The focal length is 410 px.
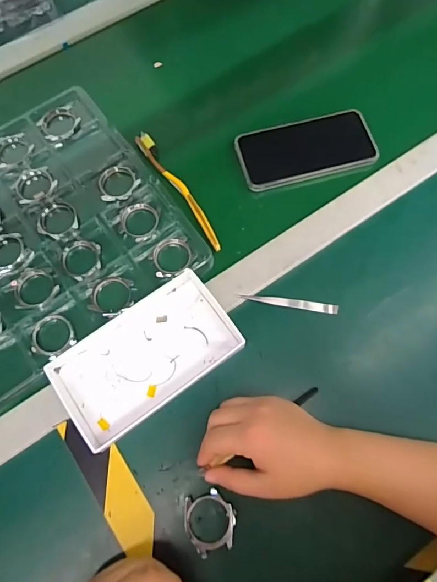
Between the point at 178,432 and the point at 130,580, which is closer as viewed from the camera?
the point at 130,580

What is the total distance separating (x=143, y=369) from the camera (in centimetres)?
42.2

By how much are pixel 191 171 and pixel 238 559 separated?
2.463 feet

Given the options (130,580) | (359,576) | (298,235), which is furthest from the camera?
(298,235)

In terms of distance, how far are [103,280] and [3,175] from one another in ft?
0.607

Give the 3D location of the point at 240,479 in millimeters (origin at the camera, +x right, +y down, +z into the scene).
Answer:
(19, 162, 355)

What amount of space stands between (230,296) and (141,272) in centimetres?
10.6

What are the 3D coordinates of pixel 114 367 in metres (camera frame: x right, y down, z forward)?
(-0.107, 0.078, 0.424)

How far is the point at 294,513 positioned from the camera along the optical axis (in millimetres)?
395

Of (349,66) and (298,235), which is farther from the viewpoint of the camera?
(349,66)

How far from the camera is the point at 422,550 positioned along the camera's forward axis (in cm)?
36.6

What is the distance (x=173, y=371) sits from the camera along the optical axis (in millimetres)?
422

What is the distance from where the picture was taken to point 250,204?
49.3cm

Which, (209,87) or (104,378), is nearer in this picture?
(104,378)

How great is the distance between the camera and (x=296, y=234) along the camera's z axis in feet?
1.558

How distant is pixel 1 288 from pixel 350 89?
31.31 inches

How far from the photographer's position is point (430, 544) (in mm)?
366

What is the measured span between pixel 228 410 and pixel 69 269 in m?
0.244

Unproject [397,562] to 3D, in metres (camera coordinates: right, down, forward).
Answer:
(0.159, 0.241, 0.367)

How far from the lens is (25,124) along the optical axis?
0.518 metres

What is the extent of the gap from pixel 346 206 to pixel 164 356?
27.1 cm

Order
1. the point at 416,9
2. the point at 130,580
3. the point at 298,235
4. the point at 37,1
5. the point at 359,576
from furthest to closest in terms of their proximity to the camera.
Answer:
the point at 416,9 > the point at 37,1 > the point at 298,235 > the point at 359,576 > the point at 130,580

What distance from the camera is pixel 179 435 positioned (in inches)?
15.98
